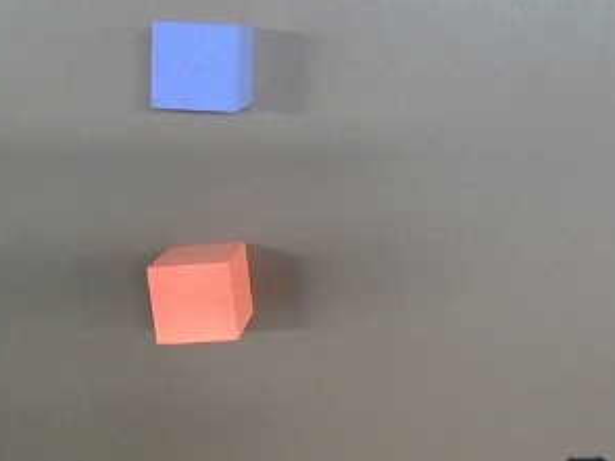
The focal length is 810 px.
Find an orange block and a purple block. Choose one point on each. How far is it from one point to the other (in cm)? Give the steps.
Orange block: at (201, 293), depth ≈ 59.2 cm
Purple block: at (201, 65), depth ≈ 55.5 cm
Gap across the image ≈ 16.2 cm
Depth gap = 59.2 - 55.5 = 3.7 cm
Straight-line distance = √(gap across the image² + depth gap²) = √(16.2² + 3.7²) = 16.6 cm
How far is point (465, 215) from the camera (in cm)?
63.3
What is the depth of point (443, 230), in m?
0.64
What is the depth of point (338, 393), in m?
0.67
